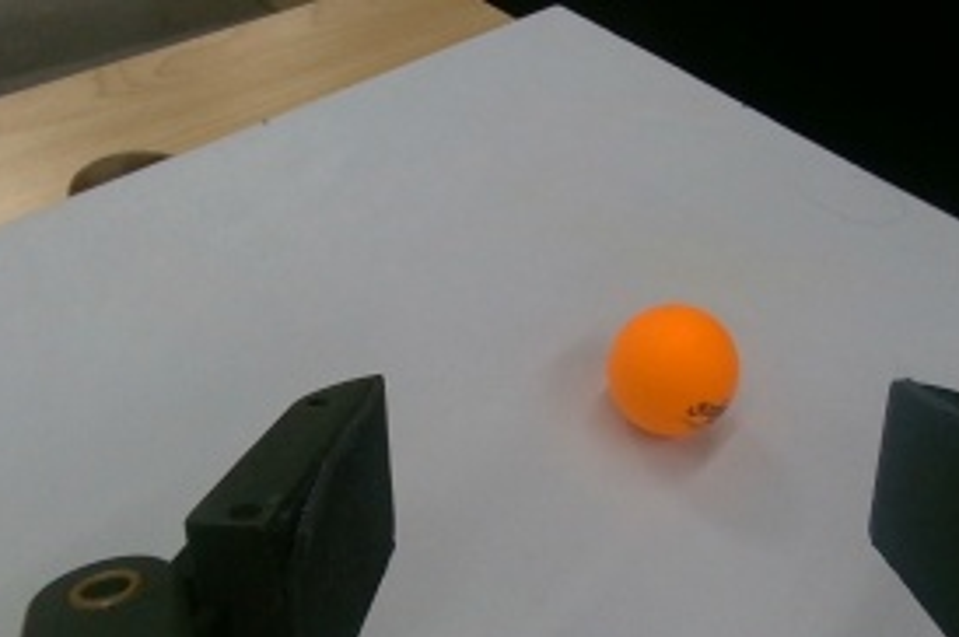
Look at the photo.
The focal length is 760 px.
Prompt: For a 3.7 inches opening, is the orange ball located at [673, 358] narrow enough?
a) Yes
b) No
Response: a

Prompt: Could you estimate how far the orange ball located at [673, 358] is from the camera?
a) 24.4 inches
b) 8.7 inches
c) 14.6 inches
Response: b

